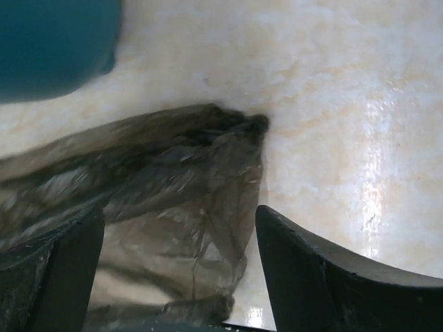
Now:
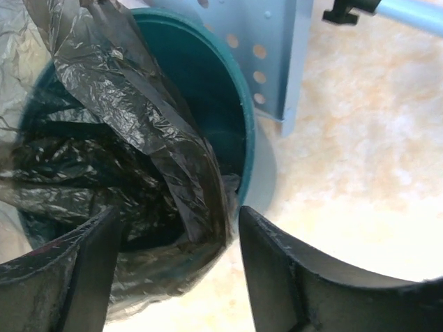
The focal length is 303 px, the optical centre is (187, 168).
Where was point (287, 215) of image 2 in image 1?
[149, 45]
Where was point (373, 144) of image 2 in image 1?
out of view
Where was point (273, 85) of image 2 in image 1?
out of view
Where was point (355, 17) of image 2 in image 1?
out of view
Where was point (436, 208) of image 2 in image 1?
out of view
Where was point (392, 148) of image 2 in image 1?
out of view
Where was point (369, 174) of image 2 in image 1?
out of view
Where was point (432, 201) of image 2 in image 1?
out of view
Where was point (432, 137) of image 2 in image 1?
out of view
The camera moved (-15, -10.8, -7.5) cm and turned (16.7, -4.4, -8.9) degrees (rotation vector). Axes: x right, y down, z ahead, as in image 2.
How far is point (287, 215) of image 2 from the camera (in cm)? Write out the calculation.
Same point in image 1: (149, 45)
Lens distortion: small
With the camera's turn undone = (149, 45) rotated by (-16.7, 4.4, 8.9) degrees = (186, 137)
Parallax in x = 186 − 287 = -101 px
Pixels from centre = 186 − 187 = -1 px
Depth = (focal length × move right − pixels from centre × move ahead) ÷ parallax = (303 × (-15) − (-1) × (-7.5)) ÷ (-101) = (-4545 − 7.5) ÷ (-101) = -4552.5 ÷ (-101) = 45.1 cm
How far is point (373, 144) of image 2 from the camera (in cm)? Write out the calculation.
Same point in image 1: out of view, so can't triangulate
Estimated depth ≈ 41.0 cm
